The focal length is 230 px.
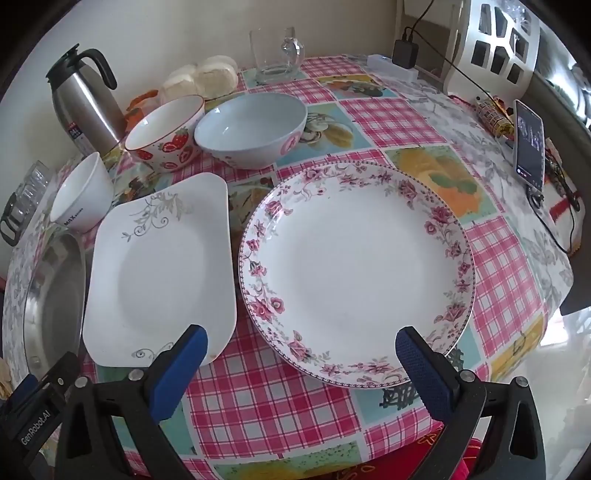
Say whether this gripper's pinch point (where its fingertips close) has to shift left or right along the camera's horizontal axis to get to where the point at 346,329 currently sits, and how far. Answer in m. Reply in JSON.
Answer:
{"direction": "right", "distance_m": 0.032}

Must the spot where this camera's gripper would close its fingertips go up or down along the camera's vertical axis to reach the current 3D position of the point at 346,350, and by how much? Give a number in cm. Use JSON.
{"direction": "down", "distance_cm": 2.6}

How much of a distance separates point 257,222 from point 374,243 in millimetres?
95

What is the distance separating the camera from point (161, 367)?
67 millimetres

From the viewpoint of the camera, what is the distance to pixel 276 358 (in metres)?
0.153

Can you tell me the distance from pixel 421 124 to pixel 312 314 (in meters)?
0.311

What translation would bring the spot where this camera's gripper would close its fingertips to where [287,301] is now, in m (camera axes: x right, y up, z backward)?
(-0.009, 0.007, -0.032)

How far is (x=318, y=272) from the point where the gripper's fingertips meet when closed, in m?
0.053

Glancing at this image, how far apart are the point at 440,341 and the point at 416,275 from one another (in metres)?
0.057

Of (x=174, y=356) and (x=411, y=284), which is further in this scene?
(x=411, y=284)

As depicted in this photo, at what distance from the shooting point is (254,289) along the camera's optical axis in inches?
5.91

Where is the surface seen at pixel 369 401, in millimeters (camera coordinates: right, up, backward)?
(50, -100, -134)

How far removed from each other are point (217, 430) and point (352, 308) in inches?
5.54

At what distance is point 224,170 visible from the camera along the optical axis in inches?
9.13

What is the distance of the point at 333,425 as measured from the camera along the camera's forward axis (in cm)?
12.8

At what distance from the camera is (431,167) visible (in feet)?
0.720

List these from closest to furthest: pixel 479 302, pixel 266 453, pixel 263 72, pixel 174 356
1. pixel 174 356
2. pixel 266 453
3. pixel 479 302
4. pixel 263 72

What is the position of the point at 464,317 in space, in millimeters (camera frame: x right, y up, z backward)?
(117, -41, -127)

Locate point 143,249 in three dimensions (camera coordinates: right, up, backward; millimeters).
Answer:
(-157, 11, -190)

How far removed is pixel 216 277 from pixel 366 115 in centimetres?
28.7

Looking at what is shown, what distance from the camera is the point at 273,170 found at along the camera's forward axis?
8.91 inches

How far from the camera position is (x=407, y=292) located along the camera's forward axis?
0.527 ft

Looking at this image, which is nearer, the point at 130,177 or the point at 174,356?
the point at 174,356

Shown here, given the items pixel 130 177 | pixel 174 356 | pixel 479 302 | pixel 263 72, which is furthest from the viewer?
pixel 263 72

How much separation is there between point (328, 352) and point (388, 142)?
244 millimetres

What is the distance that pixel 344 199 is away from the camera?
196 mm

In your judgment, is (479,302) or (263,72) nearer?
(479,302)
